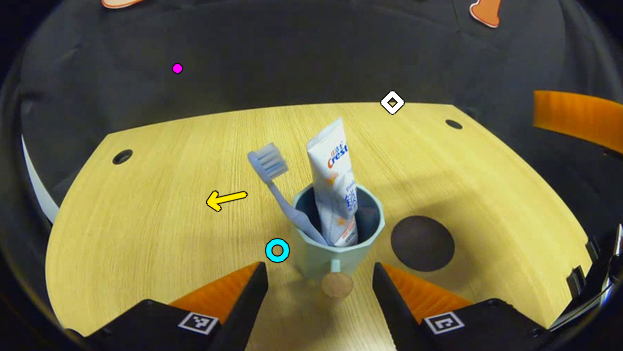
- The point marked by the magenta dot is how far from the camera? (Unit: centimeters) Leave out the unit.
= 38.8
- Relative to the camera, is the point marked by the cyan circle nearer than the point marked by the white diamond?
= Yes
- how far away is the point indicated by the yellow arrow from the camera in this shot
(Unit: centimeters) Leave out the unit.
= 32.0
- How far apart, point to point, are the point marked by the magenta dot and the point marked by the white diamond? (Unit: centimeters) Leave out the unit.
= 61.7
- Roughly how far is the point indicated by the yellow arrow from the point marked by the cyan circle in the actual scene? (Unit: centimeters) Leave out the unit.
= 14.2
